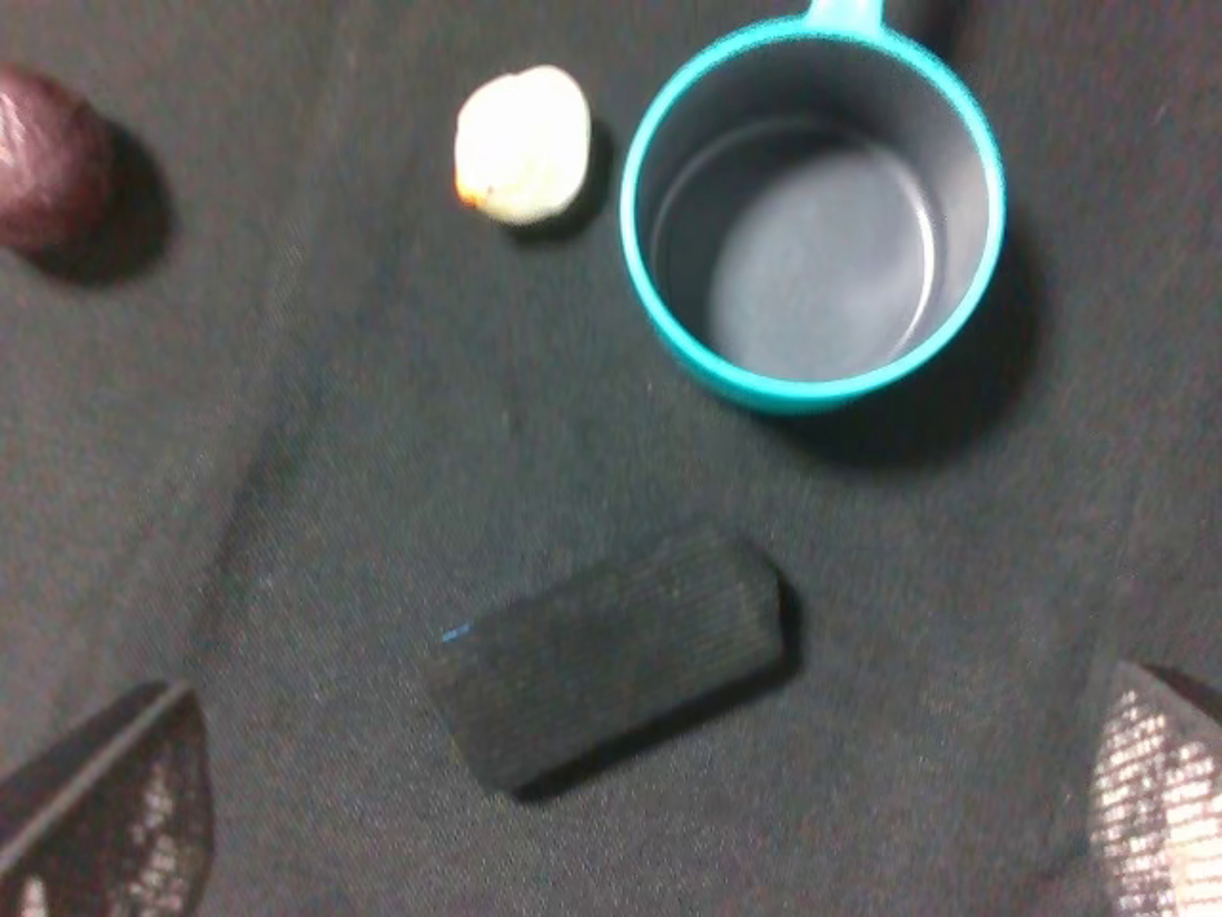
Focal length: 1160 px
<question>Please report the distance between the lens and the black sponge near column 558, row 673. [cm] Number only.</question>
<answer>37.6</answer>
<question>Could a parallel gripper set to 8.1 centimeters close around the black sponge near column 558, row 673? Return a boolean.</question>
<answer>true</answer>
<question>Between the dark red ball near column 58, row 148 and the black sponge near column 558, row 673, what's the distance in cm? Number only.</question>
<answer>23.4</answer>
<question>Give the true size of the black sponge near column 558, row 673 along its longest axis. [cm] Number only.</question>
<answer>11.8</answer>
